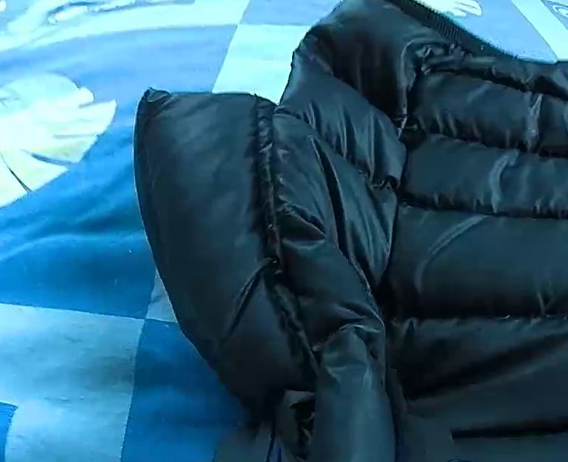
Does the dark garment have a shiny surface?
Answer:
Yes, its dark fabric has a visible sheen.
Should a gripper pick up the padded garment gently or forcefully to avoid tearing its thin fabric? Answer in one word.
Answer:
Gently
Range to pixel (372, 57)?
Answer:
6.2 inches
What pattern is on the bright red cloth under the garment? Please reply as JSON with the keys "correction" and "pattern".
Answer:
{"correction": "The cloth is blue, not red", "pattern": "light and dark blue blocks with pale leaf-like or floral shapes"}
